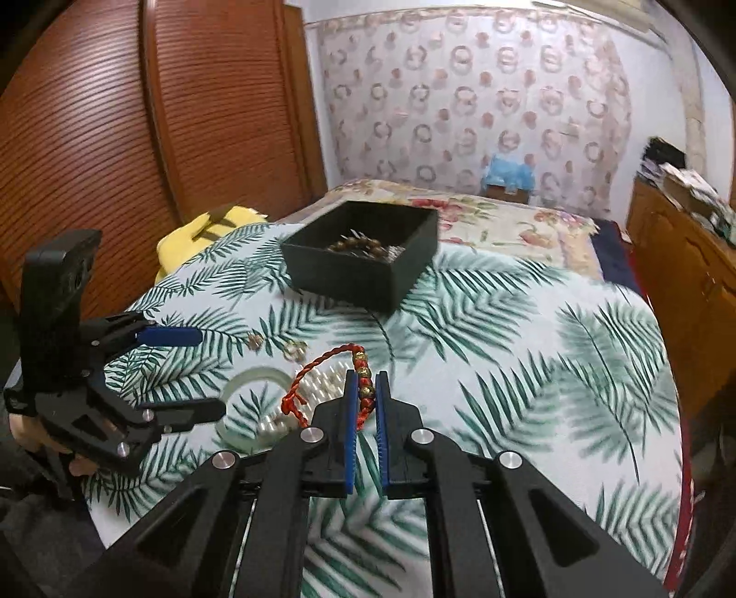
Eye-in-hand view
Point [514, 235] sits 94.8 centimeters from the camera.
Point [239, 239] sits 45.4 centimeters from the camera.
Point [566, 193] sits 149.1 centimeters from the camera.
